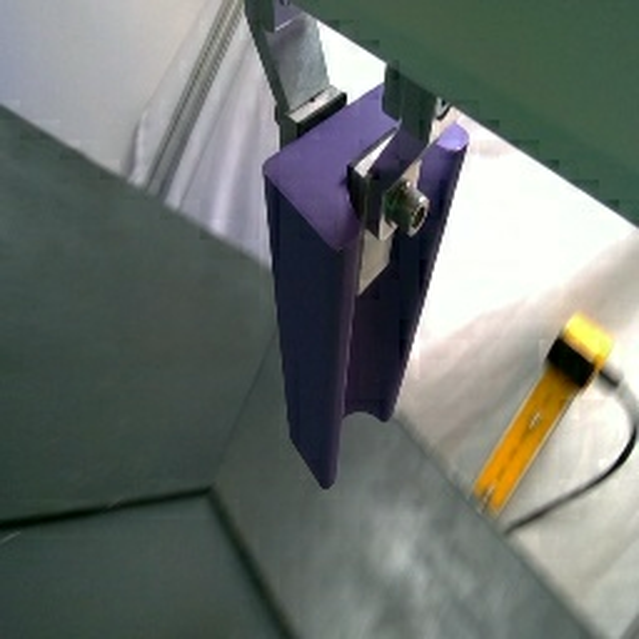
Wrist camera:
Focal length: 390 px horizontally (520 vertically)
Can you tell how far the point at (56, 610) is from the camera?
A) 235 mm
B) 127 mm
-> A
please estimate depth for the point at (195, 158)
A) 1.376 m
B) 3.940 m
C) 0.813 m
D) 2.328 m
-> C
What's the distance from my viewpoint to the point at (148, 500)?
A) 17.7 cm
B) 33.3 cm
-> B
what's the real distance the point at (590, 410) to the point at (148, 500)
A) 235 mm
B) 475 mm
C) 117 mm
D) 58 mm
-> B
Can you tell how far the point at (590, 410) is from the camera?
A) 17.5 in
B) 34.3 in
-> A
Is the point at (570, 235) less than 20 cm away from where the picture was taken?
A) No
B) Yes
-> A
